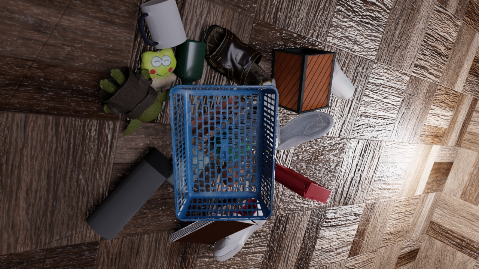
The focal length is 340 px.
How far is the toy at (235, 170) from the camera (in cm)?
108.7
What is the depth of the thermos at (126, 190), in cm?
87.7
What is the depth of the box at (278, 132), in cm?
103.4
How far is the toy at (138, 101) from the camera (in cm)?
79.7
